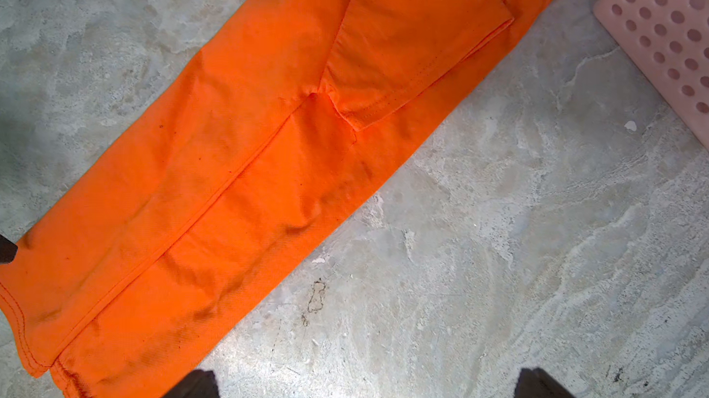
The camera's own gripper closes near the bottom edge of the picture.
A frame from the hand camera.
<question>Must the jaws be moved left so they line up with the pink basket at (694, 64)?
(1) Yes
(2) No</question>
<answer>(2)</answer>
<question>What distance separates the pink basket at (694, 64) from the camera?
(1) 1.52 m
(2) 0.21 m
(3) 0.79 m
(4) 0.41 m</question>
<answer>(2)</answer>
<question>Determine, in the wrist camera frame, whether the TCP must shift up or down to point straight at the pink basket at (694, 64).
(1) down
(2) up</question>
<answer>(2)</answer>
